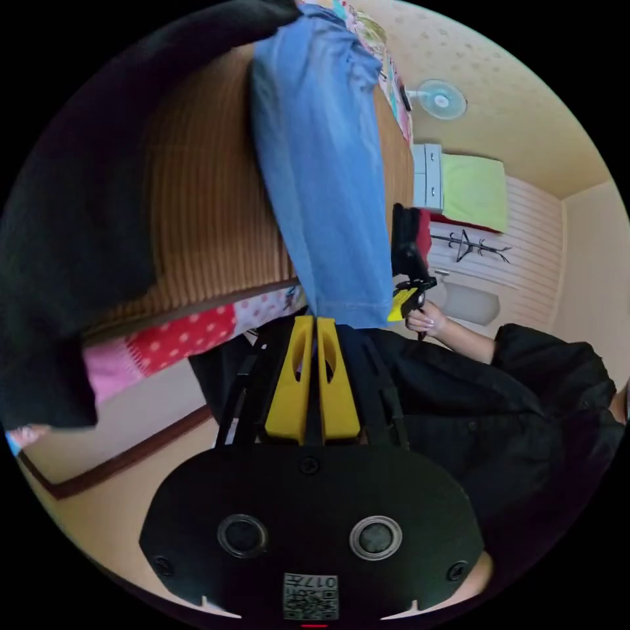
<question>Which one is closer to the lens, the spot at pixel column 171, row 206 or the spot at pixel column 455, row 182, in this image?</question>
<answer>spot at pixel column 171, row 206</answer>
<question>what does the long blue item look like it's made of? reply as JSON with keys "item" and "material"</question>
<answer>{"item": "long blue item", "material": "denim fabric"}</answer>
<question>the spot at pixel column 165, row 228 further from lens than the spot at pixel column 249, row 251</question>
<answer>No.</answer>
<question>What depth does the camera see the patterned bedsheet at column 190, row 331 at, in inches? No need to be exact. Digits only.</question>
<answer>7</answer>
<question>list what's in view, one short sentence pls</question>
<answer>There's a black gripper with yellow fingers, blue denim fabric, a brown ribbed surface, patterned fabric, a person in black holding another yellow-tipped tool, a fan, a drawer unit, a green cloth and a dark coat rack.</answer>
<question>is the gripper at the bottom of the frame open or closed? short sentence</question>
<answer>The gripper's yellow fingers are closed or nearly so, with only a thin gap between them.</answer>
